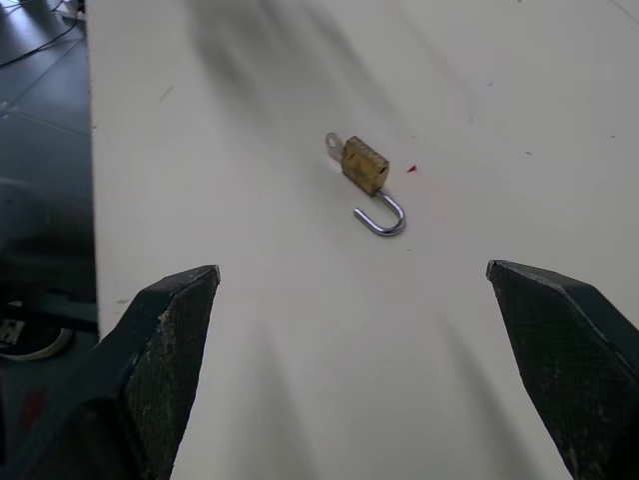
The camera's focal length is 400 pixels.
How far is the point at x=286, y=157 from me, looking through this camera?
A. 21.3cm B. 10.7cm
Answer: A.
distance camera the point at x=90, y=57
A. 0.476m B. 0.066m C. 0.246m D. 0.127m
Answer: C.
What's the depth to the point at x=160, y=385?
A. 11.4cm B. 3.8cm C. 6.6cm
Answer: C.
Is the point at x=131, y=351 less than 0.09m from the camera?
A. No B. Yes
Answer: B.
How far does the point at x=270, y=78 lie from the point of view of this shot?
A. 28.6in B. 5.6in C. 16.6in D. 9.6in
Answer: D.
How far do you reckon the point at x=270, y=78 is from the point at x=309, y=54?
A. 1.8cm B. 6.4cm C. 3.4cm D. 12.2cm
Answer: C.
